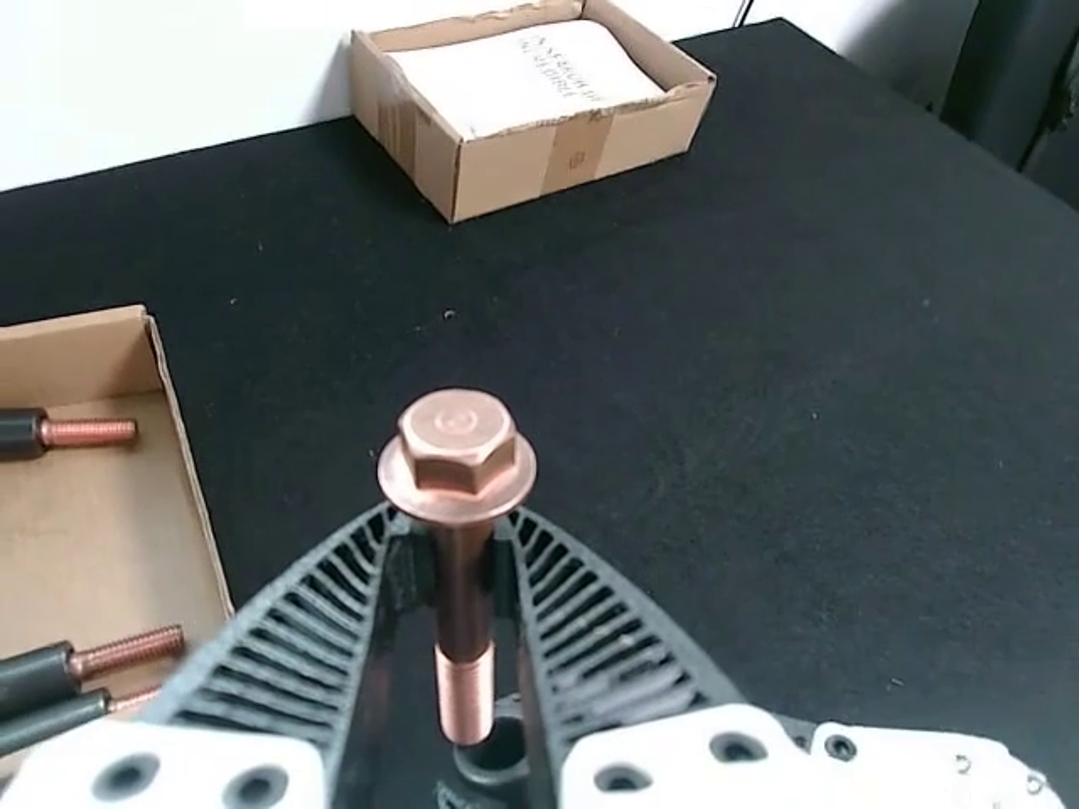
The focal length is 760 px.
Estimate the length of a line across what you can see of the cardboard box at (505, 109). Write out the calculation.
Physical span ≈ 21.0 cm
Edges: (370, 133), (712, 75)
Apparent span = √((712 − 370)² + (133 − 75)²) = 347 px
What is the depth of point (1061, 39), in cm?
69.6
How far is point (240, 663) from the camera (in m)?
0.087
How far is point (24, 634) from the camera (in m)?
0.250
